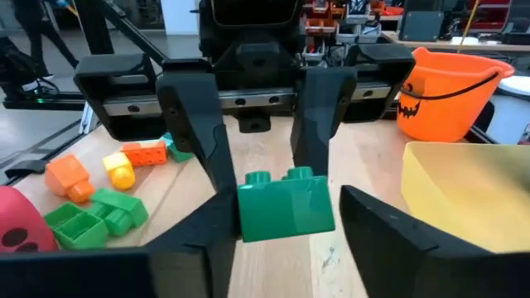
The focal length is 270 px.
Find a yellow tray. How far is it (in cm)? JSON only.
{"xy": [466, 179], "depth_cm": 36.0}
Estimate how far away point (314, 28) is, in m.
1.993
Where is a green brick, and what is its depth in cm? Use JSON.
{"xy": [284, 205], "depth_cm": 9.5}
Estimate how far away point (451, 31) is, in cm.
196.4
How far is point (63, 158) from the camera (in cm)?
33.0
